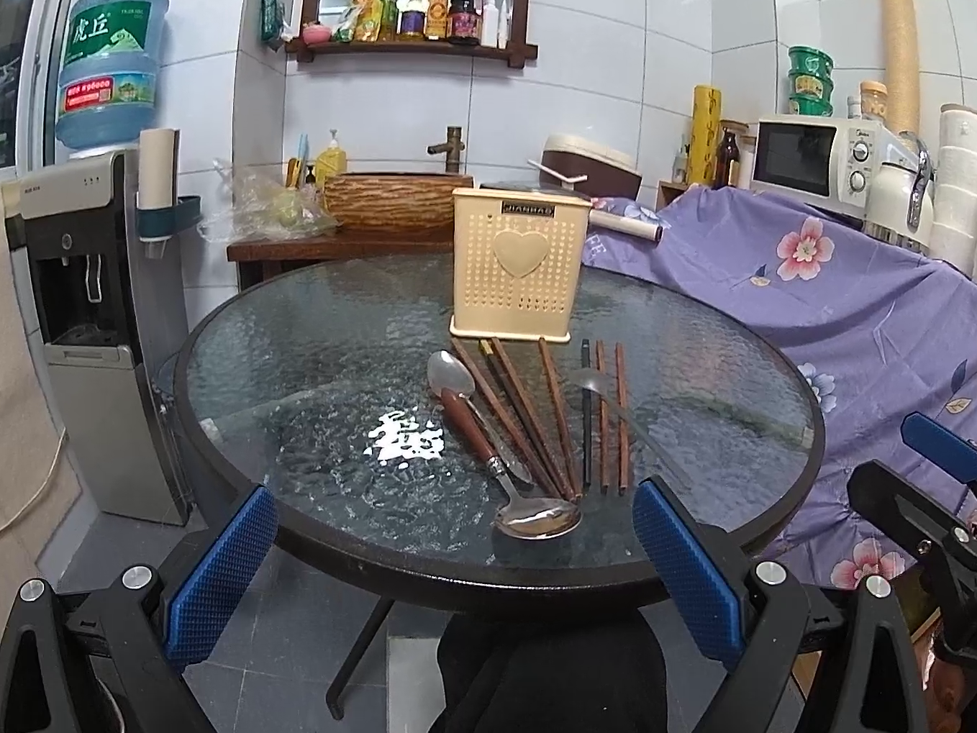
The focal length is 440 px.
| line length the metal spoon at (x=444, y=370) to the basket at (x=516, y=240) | 15.9 cm |
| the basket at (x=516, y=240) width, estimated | 13.0 cm |
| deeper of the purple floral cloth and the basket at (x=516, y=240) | the purple floral cloth |
